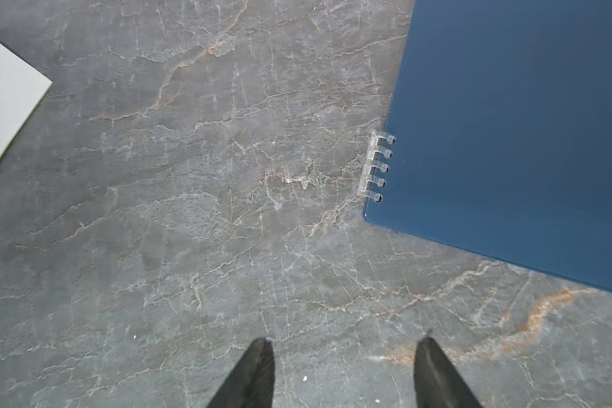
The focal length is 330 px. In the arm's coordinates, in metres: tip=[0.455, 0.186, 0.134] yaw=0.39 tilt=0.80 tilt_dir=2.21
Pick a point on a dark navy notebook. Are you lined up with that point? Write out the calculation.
Dark navy notebook: at (527, 100)
Going straight down, the gripper lands at: (392, 313)
Gap right in the image: about 0.091 m
Gap up in the image: about 0.121 m
Image right, in the arm's axes = (cos(yaw), sin(yaw)) = (cos(0.39), sin(0.39)) = (0.925, 0.380)
Image up, in the arm's axes = (-sin(yaw), cos(yaw)) = (-0.380, 0.925)
Move = gap right * image right + gap up * image up = 0.091 * (0.925, 0.380) + 0.121 * (-0.380, 0.925) = (0.038, 0.147) m
Goal = tip + move = (0.455, 0.186) + (0.038, 0.147) = (0.493, 0.333) m
Distance to move = sqrt(0.038^2 + 0.147^2) = 0.152 m
Lined up (within 0.02 m)? 0.152 >= 0.02, so no
